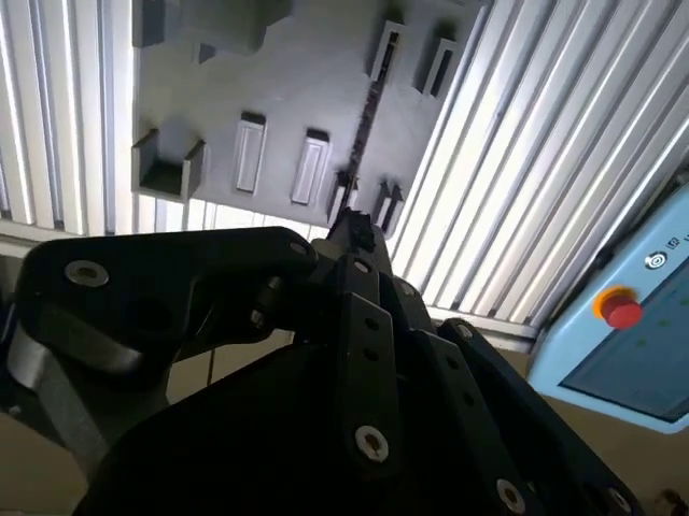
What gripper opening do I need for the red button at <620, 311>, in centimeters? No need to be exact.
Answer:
3cm, roughly.
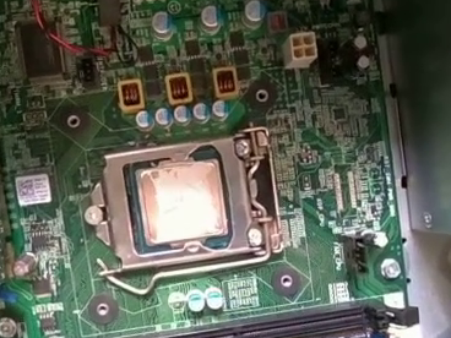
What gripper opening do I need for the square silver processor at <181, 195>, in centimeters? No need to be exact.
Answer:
3cm, roughly.
